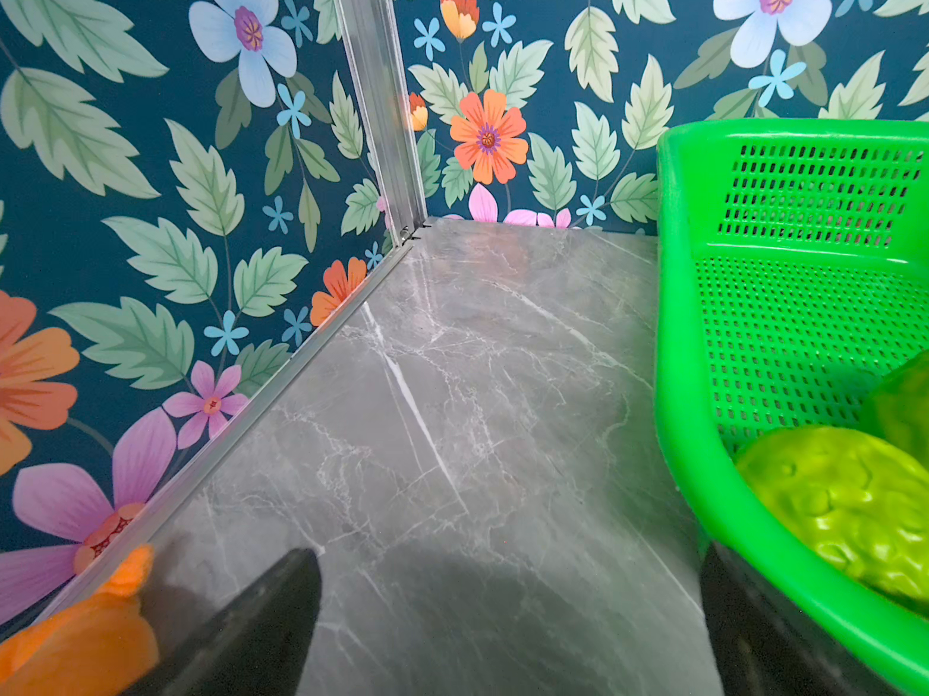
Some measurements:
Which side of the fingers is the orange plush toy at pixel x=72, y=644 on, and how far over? 14.3 cm to the left.
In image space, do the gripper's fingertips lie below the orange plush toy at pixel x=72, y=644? No.
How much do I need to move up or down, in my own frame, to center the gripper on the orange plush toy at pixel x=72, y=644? 5.1 cm down.
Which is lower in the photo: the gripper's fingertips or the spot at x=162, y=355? The gripper's fingertips.
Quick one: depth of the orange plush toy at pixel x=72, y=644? 12.7 cm.
